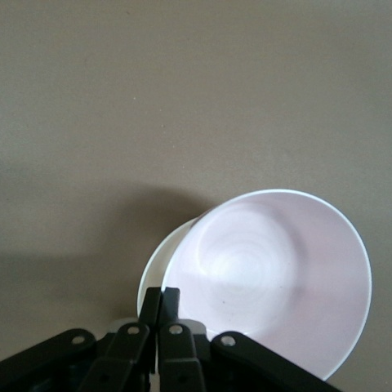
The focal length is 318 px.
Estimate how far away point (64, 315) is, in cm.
22.6
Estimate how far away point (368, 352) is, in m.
0.292
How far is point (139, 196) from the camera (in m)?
0.235
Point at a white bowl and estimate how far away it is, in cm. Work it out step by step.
Pixel: (157, 265)
Opposite edges: (136, 305), (181, 224)
Span in the image = √((181 - 136)² + (305 - 224)²) = 93 px
True span ≈ 6.6 cm
Distance = focal length × true span / span in the image = 318 × 6.6 / 93 = 22.6 cm
